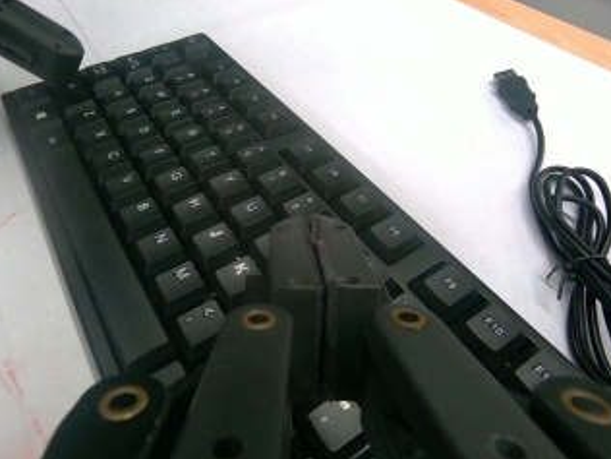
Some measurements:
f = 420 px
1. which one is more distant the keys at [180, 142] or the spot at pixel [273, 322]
keys at [180, 142]
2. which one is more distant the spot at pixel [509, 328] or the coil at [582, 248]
coil at [582, 248]
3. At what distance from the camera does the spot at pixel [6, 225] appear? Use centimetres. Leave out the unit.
17.7
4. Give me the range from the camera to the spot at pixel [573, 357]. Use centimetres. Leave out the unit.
16.3
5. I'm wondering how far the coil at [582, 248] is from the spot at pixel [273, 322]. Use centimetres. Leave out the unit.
16.4
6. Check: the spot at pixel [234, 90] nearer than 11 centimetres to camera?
no
